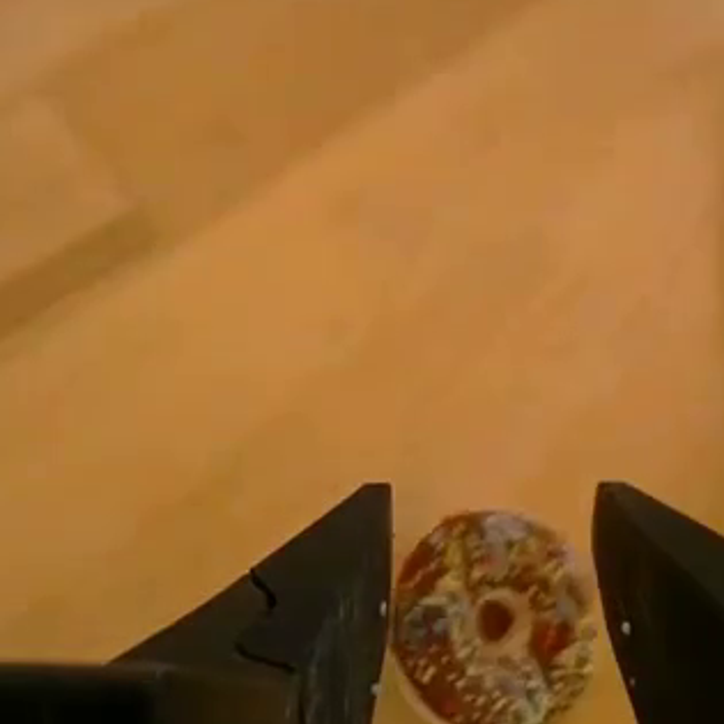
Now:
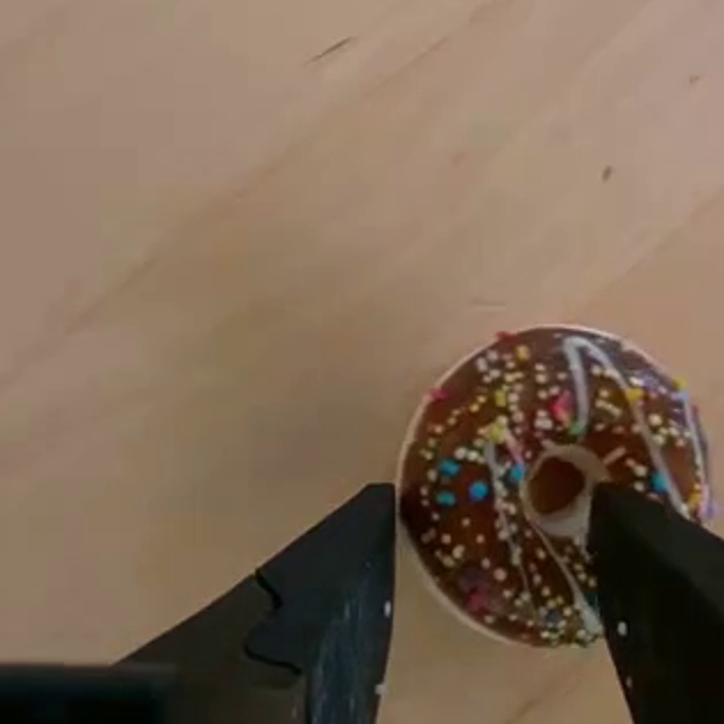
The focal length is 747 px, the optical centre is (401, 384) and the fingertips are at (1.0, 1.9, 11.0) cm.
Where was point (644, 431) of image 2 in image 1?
[547, 572]
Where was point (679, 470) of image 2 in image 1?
[573, 596]
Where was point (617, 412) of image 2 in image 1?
[526, 561]
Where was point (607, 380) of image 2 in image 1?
[517, 540]
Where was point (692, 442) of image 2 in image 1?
[578, 575]
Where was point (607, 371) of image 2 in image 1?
[517, 533]
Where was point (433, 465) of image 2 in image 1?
[408, 612]
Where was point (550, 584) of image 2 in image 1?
[499, 688]
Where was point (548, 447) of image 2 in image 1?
[484, 591]
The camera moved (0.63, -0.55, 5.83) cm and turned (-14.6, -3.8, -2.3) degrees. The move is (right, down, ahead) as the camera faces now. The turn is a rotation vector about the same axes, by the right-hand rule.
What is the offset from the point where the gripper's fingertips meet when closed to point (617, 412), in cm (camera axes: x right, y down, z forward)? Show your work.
In image 1: (526, 561)
Lens distortion: small
Corrected for the turn = (526, 561) rotated by (14.6, 3.8, 2.3) degrees = (570, 374)
Parallax in x = 570 - 617 = -47 px
Pixels from centre = 570 - 401 = 169 px
Depth = (focal length × move right - pixels from centre × move ahead) / parallax = (747 × 0.63 - 169 × 5.83) / (-47) = (470.61 - 985.27) / (-47) = -514.66 / (-47) = 11.0 cm
Right of the camera = (x - centre x) × depth / focal length = (617 - 401) × 11.0 / 747 = 3.2 cm
Down from the camera = (y - centre y) × depth / focal length = (412 - 384) × 11.0 / 747 = 0.4 cm
From the fingertips = (right, down, depth) - fingertips = (3.2, 0.4, 11.0) - (1.0, 1.9, 11.0) = (2.2, -1.5, 0.0) cm
Would the fingertips close on that exact spot? maybe
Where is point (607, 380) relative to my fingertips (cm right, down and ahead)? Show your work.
In image 1: (517, 540)
Lens distortion: small
Corrected for the turn = (517, 540) rotated by (14.6, 3.8, 2.3) degrees = (563, 354)
Parallax in x = 563 - 607 = -44 px
Pixels from centre = 563 - 401 = 162 px
Depth = (focal length × move right - pixels from centre × move ahead) / parallax = (747 × 0.63 - 162 × 5.83) / (-44) = (470.61 - 944.46) / (-44) = -473.85 / (-44) = 10.8 cm
Right of the camera = (x - centre x) × depth / focal length = (607 - 401) × 10.8 / 747 = 3.0 cm
Down from the camera = (y - centre y) × depth / focal length = (380 - 384) × 10.8 / 747 = -0.1 cm
From the fingertips = (right, down, depth) - fingertips = (3.0, -0.1, 10.8) - (1.0, 1.9, 11.0) = (2.0, -2.0, -0.2) cm
Would the fingertips close on that exact spot? no
